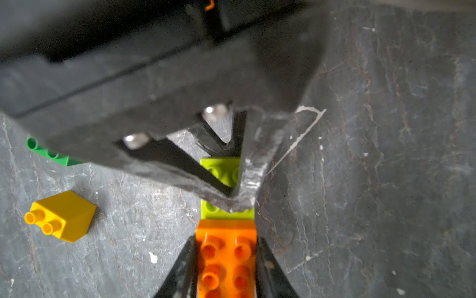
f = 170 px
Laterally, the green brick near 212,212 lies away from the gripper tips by 0.01 meters to the left.
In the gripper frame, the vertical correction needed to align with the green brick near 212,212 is 0.02 meters up.
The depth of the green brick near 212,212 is 0.09 meters.
